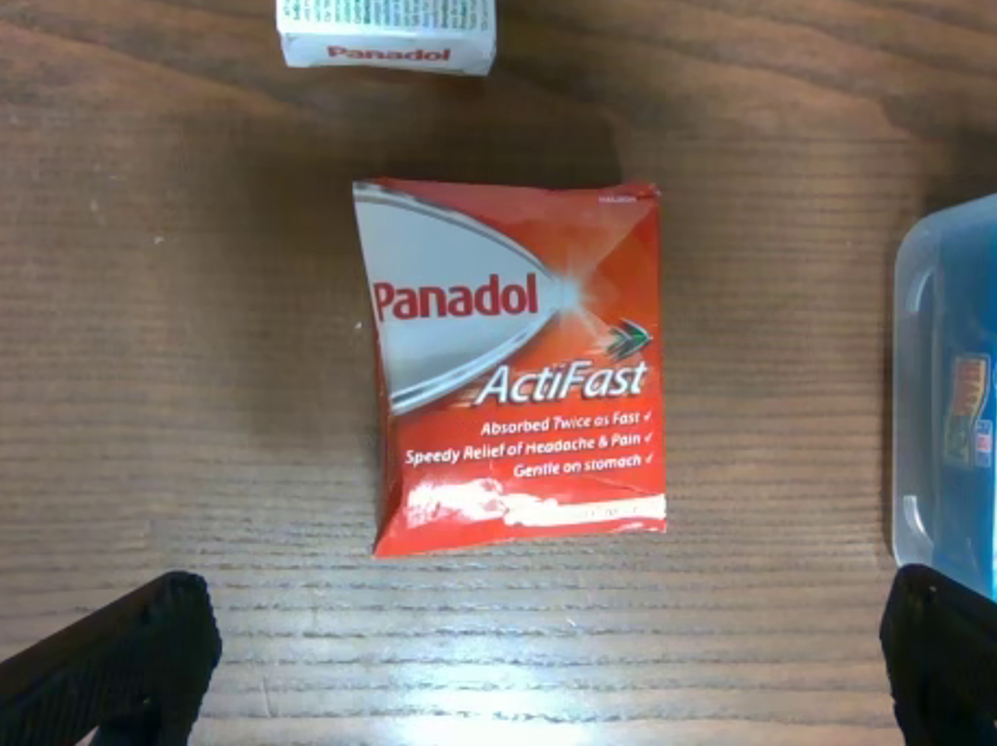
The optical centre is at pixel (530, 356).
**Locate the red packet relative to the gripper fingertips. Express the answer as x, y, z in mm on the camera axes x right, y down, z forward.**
(-4, -53, 59)

